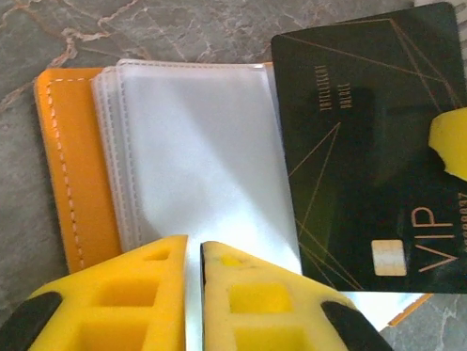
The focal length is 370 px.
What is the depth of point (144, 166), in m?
0.098
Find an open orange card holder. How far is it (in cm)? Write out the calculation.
Location: (75, 183)
Edge pixels: (50, 171), (105, 165)
Size in pixels = sqrt((105 - 50)^2 + (171 - 165)^2) = 55 px
Real size: about 1.4 cm
Depth = focal length * real size / size in pixels = 370 * 1.4 / 55 = 9.4 cm
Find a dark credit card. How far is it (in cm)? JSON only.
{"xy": [365, 164], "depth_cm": 11.3}
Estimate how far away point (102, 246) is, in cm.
9.2
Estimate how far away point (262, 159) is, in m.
0.118
